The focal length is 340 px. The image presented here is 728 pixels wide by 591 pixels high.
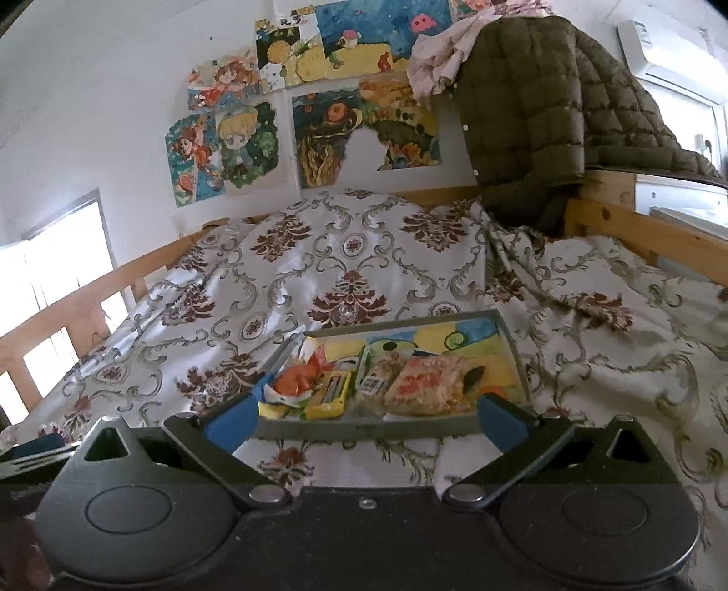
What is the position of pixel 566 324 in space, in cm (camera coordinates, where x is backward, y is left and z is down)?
(-43.5, -28.7, 1.6)

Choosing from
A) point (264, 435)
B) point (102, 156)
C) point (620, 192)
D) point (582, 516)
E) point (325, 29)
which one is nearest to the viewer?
point (582, 516)

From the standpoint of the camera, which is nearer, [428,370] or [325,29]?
[428,370]

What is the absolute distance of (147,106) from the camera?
1050mm

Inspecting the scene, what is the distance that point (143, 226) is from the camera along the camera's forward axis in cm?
127.2

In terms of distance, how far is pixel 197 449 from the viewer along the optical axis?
6.8cm

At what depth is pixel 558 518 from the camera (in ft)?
0.14

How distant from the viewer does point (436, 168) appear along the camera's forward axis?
3.824 feet

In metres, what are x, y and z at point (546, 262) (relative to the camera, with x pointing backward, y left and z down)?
(-0.586, -0.342, -0.099)

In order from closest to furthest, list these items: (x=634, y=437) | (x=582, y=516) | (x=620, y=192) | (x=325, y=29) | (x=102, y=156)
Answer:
(x=582, y=516) → (x=634, y=437) → (x=620, y=192) → (x=325, y=29) → (x=102, y=156)

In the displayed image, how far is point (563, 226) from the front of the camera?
705 mm

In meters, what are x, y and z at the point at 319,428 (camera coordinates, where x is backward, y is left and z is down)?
(-0.375, 0.057, 0.132)

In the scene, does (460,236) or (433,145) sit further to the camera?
(433,145)

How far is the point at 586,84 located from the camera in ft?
1.92

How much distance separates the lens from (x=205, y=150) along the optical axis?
45.12 inches

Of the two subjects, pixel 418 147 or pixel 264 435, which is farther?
pixel 418 147

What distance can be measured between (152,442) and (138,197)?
1.62m

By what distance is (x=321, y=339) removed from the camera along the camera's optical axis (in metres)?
0.62

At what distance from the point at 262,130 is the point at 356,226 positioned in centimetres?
67.0

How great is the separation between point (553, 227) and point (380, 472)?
701 mm

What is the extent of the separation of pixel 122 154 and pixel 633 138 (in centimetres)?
190.0

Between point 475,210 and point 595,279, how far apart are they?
1.715 ft

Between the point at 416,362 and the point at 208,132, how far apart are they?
1.26 m
